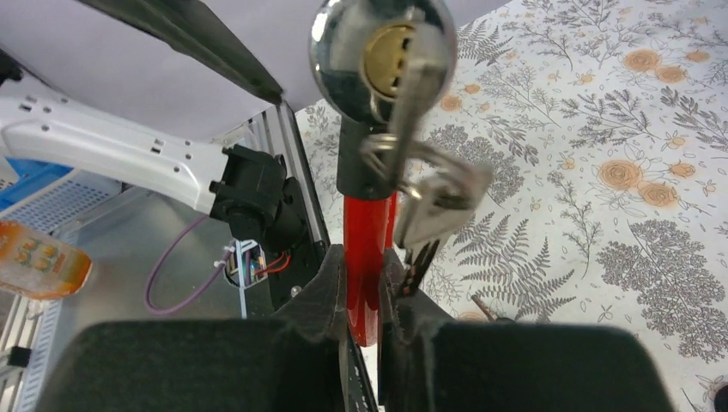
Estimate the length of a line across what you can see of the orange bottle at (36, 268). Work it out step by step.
Real size ≈ 9.6 cm
Edge pixels: (27, 296), (48, 236)
Size in pixels = √((48 - 27)² + (296 - 236)²) = 64 px
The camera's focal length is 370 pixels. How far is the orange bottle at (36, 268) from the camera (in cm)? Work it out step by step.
Depth = focal length × real size / size in pixels = 370 × 9.6 / 64 = 55.5 cm
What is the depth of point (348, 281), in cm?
10.5
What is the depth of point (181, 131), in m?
0.685
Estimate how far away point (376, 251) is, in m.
0.112
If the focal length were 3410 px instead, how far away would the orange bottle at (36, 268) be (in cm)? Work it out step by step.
Depth = focal length × real size / size in pixels = 3410 × 9.6 / 64 = 511.5 cm
